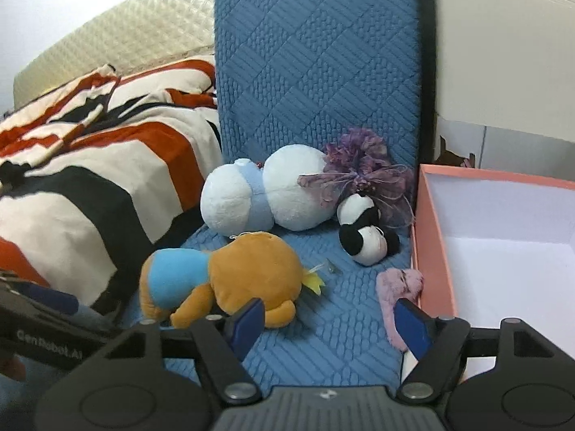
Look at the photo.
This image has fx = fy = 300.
Query: In this wrist-camera shot, is the small panda at pixel (368,242) to the right or the left of the white plush at pixel (242,197)?
Result: right
Query: The purple frilly flower at pixel (357,167) doesn't move. Which direction in the frame, up or down, does the pink box at pixel (540,251) have to travel to reach it?
Result: up
Query: is the small panda at pixel (368,242) left or right of the pink box at pixel (540,251) in this picture?
Result: left
Query: The pink box at pixel (540,251) stays put; if you carried the purple frilly flower at pixel (357,167) there, would you move it right or left across the image?
Result: right
